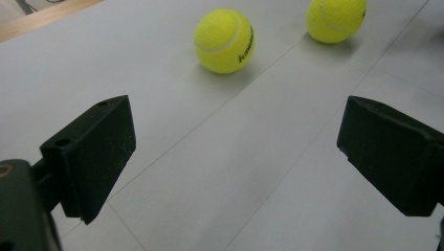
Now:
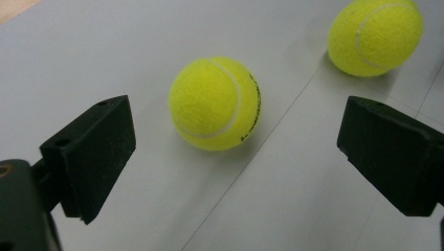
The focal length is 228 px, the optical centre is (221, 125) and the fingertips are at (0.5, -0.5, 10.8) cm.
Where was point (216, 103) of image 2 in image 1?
[224, 26]
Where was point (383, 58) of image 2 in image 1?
[339, 20]
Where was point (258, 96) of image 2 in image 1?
[251, 31]
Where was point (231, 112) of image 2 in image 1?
[233, 32]
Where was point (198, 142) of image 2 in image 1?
[210, 59]
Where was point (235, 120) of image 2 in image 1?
[235, 39]
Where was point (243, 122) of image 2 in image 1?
[241, 42]
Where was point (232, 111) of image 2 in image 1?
[234, 32]
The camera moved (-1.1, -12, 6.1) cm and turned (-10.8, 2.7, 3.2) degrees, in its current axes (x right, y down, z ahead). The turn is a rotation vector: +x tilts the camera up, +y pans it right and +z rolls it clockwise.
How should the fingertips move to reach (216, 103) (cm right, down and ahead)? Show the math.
In image 1: (224, 26)
Lens distortion: small
With the camera's turn undone = (224, 26) rotated by (10.8, -2.7, -3.2) degrees = (206, -30)
Shift in y = -30 - 103 = -133 px
Pixels from centre = -30 - 125 = -155 px
Depth = (focal length * move down - pixels from centre * move ahead) / shift = (228 * (-12) - (-155) * 6.1) / (-133) = (-2736 - (-945.5)) / (-133) = -1790.5 / (-133) = 13.5 cm
Right of the camera = (x - centre x) * depth / focal length = (216 - 221) * 13.5 / 228 = -0.3 cm
Down from the camera = (y - centre y) * depth / focal length = (103 - 125) * 13.5 / 228 = -1.3 cm
Offset = (right, down, depth) - fingertips = (-0.3, -1.3, 13.5) - (0.5, -0.5, 10.8) = (-0.8, -0.8, 2.7) cm
Between the fingers? no
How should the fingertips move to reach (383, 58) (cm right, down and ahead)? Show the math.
In image 1: (339, 20)
Lens distortion: small
With the camera's turn undone = (339, 20) rotated by (10.8, -2.7, -3.2) degrees = (331, -41)
Shift in y = -41 - 58 = -99 px
Pixels from centre = -41 - 125 = -166 px
Depth = (focal length * move down - pixels from centre * move ahead) / shift = (228 * (-12) - (-166) * 6.1) / (-99) = (-2736 - (-1012.6)) / (-99) = -1723.4 / (-99) = 17.4 cm
Right of the camera ~ 12.5 cm
Down from the camera ~ -5.3 cm
Offset = (right, down, depth) - fingertips = (12.5, -5.3, 17.4) - (0.5, -0.5, 10.8) = (12.0, -4.8, 6.6) cm
Between the fingers? no
